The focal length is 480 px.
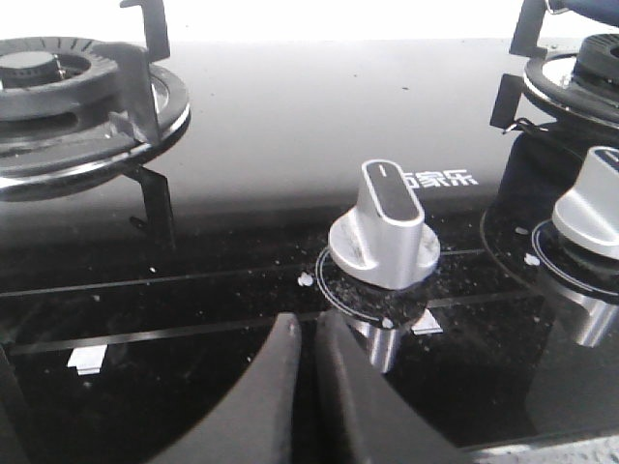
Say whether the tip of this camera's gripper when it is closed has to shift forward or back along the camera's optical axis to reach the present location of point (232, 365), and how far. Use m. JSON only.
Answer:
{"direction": "forward", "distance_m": 0.040}

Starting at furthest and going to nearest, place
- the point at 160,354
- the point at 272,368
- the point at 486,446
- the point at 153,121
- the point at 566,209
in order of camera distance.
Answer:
the point at 153,121
the point at 566,209
the point at 160,354
the point at 486,446
the point at 272,368

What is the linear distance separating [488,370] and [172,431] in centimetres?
10.1

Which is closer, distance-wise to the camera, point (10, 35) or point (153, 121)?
point (153, 121)

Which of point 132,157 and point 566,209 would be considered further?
point 132,157

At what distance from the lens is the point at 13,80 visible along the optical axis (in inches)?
11.46

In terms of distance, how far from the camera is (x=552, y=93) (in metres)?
0.356

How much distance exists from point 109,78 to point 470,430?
269mm

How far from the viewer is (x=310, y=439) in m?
0.136

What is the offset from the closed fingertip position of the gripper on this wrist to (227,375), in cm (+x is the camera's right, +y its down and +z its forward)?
(-2.6, 1.9, 3.7)

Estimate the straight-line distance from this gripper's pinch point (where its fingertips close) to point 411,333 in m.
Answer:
0.064

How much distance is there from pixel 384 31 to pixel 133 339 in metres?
0.525

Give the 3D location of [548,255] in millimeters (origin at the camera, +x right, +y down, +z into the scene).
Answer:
(102, 18, 205)

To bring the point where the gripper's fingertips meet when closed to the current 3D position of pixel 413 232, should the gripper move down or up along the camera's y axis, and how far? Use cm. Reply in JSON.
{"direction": "up", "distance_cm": 2.6}

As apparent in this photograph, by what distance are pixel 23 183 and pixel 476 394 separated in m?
0.230

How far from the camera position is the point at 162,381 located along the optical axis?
5.97 inches

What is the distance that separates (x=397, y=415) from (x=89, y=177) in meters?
0.231

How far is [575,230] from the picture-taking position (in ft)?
0.645

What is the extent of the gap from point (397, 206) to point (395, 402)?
0.303ft

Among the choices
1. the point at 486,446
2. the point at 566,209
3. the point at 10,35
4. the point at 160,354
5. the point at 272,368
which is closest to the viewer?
the point at 272,368

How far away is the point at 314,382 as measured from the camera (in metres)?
0.108

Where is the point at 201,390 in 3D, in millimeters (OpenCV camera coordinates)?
(-34, 55, 149)

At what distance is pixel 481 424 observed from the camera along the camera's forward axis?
0.141 meters

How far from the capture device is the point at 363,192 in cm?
18.0

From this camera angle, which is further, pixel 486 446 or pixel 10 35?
pixel 10 35

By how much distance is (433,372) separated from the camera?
0.156 metres

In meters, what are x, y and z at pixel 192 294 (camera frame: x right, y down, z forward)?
(-0.046, 0.032, 0.186)
